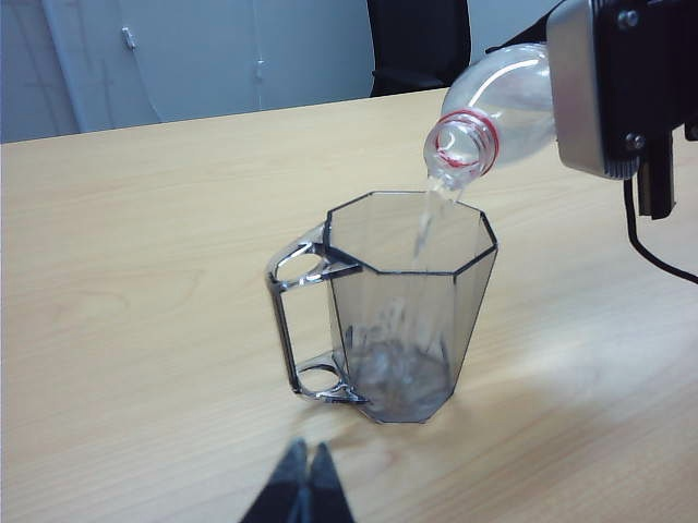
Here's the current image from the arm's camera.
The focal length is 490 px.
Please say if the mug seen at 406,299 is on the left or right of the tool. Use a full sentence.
Compared with the jaws, the mug seen at 406,299 is off to the right.
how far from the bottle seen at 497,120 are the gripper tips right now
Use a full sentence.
The distance from the fingertips to the bottle seen at 497,120 is 0.19 m.
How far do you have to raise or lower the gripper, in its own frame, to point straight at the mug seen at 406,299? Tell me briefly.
Move the gripper 0.04 m down.
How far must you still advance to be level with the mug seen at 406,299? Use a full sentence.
The gripper's remaining advance to be level with the mug seen at 406,299 is 0.11 m.
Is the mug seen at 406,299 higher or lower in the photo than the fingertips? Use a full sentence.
In the photo, the mug seen at 406,299 appears higher than the fingertips.
